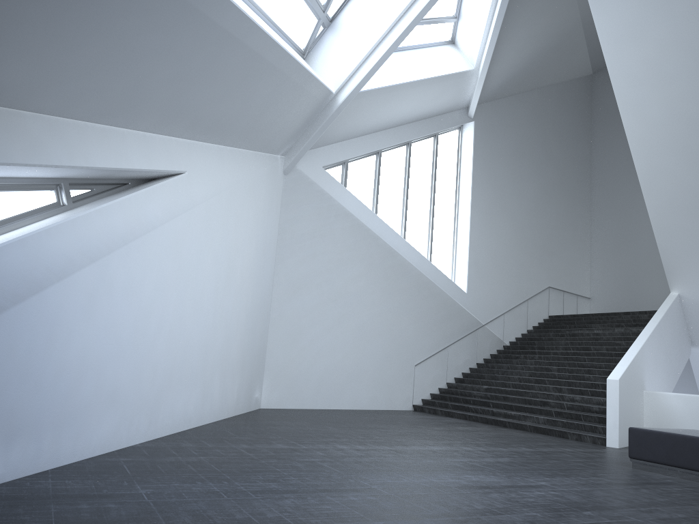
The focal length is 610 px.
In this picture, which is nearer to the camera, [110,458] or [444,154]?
[110,458]

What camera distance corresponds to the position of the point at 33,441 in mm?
5154

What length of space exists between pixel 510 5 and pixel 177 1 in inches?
455

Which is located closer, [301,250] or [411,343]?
[301,250]

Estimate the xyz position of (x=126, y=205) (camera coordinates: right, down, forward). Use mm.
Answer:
(-2502, -632, 6796)

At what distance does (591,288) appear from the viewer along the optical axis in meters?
25.4

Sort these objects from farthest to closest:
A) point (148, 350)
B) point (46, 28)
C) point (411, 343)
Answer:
1. point (411, 343)
2. point (148, 350)
3. point (46, 28)

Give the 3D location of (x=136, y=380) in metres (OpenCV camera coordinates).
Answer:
(-2.51, 1.40, 7.14)

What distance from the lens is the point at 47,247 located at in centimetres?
531

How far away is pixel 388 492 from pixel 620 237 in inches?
859

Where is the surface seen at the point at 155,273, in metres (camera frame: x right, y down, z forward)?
(-2.40, 0.14, 7.49)

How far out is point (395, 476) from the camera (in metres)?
6.45

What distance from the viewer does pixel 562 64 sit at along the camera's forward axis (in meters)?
22.7

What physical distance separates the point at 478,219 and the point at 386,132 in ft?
15.9

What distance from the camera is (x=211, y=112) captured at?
8692 millimetres

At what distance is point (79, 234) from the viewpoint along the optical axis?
582 centimetres

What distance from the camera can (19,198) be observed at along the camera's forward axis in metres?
5.98

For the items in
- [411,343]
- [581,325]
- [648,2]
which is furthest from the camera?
[581,325]

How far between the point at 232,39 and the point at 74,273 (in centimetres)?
342

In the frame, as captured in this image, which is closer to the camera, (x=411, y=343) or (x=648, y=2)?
(x=648, y=2)

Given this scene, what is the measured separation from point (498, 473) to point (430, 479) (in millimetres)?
1219

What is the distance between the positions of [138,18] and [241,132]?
16.7 feet

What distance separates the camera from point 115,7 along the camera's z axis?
509 centimetres
